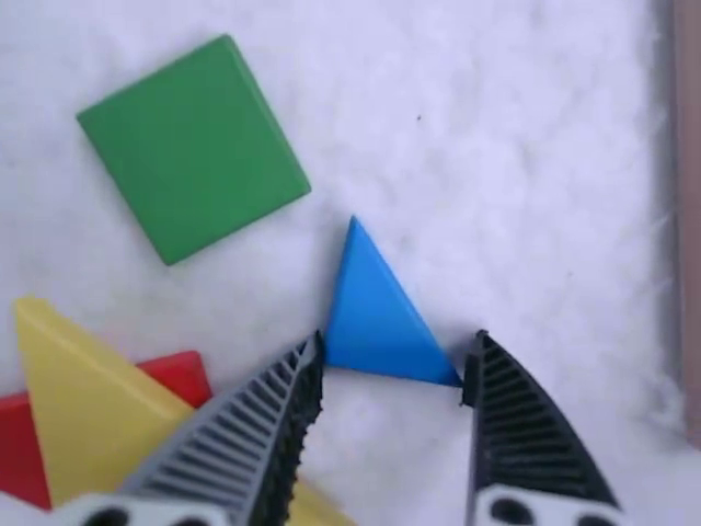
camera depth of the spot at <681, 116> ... 0.112 m.
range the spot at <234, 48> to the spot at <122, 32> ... 0.025 m.
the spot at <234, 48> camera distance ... 0.106 m.
